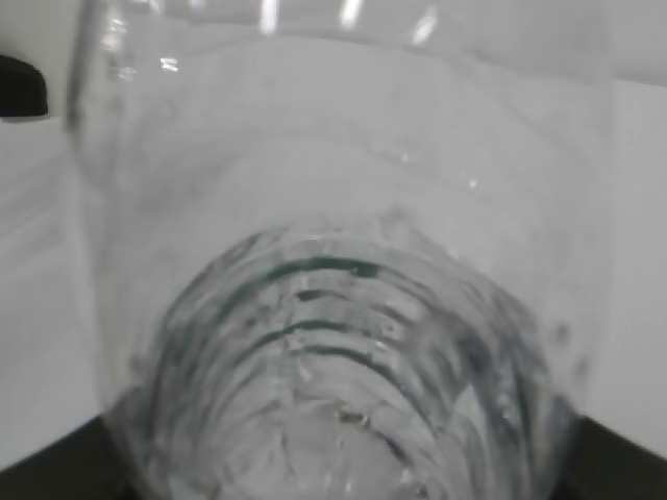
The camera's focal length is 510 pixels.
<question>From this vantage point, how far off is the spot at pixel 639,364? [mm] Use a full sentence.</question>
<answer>The spot at pixel 639,364 has a depth from the camera of 229 mm.</answer>
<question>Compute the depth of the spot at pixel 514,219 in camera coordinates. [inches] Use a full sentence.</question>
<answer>The range from the camera to the spot at pixel 514,219 is 12.5 in.</answer>
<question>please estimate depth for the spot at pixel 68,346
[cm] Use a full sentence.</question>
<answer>The distance between the lens and the spot at pixel 68,346 is 27.7 cm.</answer>
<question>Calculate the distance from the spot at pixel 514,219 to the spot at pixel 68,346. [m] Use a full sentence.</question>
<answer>From the spot at pixel 514,219 to the spot at pixel 68,346 it is 0.267 m.</answer>
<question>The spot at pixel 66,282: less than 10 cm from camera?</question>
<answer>Nope.</answer>
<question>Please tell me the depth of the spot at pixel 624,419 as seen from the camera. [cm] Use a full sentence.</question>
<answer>The range from the camera to the spot at pixel 624,419 is 21.2 cm.</answer>
